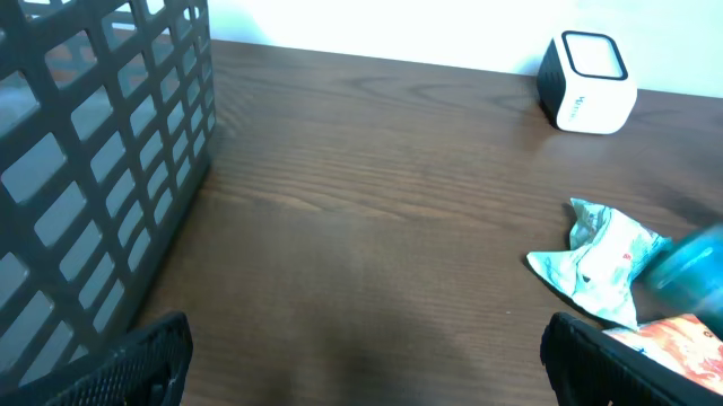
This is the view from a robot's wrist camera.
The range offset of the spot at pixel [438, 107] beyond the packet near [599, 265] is 20 centimetres.
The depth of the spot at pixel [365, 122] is 42 centimetres.
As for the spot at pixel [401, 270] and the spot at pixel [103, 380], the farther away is the spot at pixel [401, 270].
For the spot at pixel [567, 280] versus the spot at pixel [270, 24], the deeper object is the spot at pixel [270, 24].
